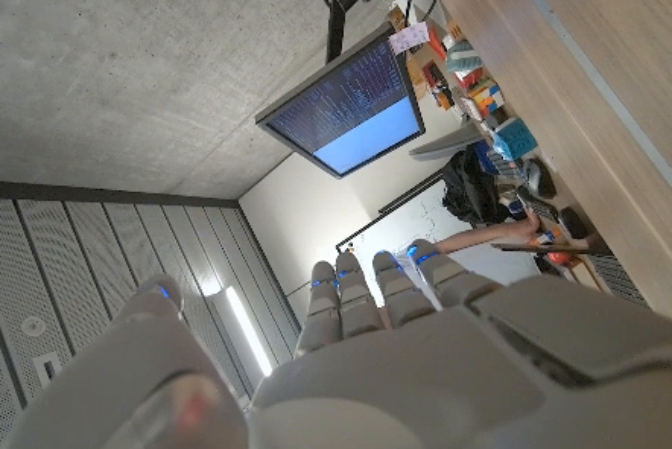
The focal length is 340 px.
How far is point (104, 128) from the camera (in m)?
1.482
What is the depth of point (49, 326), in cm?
131.3
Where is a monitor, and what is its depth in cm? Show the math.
Location: (344, 117)
Endpoints: (298, 153), (408, 74)
Size in pixels = sqrt((408 - 298)**2 + (153 - 74)**2) = 135 px
Physical size ~ 36.8 cm
Distance from the camera = focal length * physical size / size in pixels = 340 * 36.8 / 135 = 92.7 cm
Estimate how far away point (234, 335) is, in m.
2.019
